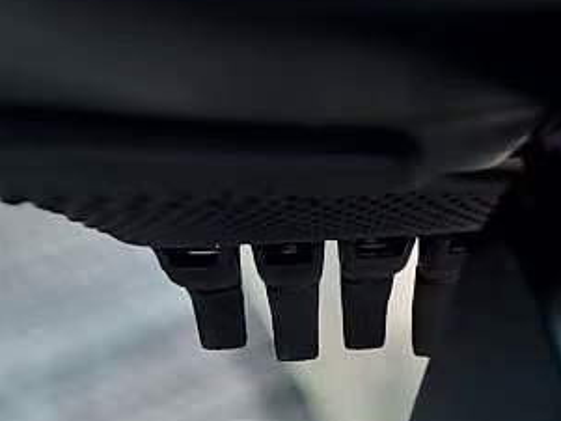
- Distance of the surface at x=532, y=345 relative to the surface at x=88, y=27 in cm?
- 4.8cm
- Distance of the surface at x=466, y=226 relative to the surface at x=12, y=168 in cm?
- 6.0cm
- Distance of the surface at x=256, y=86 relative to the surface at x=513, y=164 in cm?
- 3.5cm
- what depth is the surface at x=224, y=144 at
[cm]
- 6.4cm
